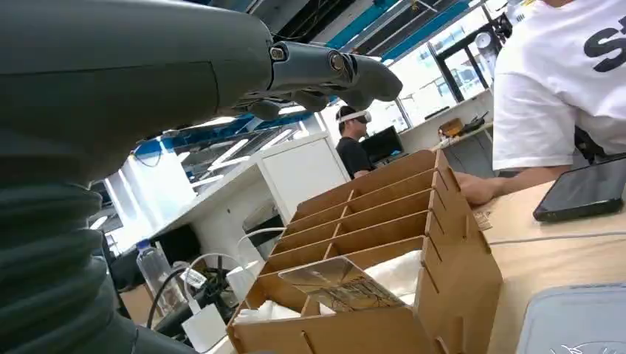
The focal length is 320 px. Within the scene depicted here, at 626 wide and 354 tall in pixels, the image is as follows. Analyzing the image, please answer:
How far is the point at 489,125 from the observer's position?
2.12m

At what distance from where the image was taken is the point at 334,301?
197mm

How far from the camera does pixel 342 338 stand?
8.31 inches

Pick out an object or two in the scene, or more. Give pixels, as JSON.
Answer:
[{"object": "patterned card", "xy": [336, 284]}, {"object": "box", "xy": [384, 243]}]
